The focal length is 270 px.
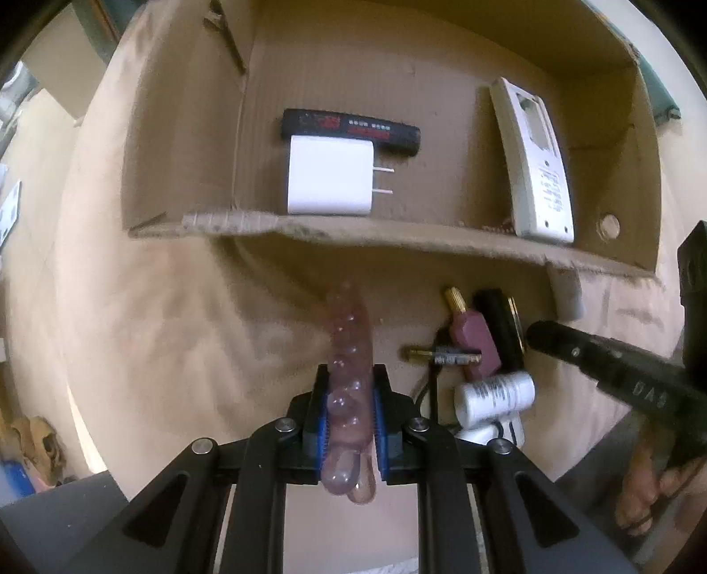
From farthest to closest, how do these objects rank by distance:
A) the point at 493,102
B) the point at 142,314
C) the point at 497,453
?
the point at 493,102 > the point at 142,314 > the point at 497,453

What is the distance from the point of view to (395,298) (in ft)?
0.498

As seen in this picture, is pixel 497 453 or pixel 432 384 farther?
pixel 432 384

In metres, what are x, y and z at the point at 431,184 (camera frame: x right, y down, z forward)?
(0.049, -0.065, 0.160)

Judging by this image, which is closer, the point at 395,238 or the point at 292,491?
the point at 395,238

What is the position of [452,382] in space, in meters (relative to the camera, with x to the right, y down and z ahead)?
(0.061, 0.058, 0.154)

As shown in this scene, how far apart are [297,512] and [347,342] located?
4.78 inches

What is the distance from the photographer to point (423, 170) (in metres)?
0.157

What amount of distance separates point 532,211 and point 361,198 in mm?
102

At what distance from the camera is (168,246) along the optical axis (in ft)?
0.423

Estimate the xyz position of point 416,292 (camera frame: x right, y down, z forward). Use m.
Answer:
(0.036, 0.003, 0.155)

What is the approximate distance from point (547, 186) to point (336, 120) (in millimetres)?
136

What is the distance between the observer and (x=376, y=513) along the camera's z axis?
0.136 metres

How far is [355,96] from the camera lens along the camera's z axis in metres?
0.140

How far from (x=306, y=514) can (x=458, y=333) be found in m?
0.151

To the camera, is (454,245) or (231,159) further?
(231,159)

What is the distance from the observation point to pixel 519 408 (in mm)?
131

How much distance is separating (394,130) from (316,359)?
0.137m

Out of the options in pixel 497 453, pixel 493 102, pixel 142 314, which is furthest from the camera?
pixel 493 102

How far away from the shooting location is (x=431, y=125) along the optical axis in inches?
5.97

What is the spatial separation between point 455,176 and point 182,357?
0.199m

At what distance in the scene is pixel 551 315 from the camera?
0.178 metres

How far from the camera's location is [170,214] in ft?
0.223
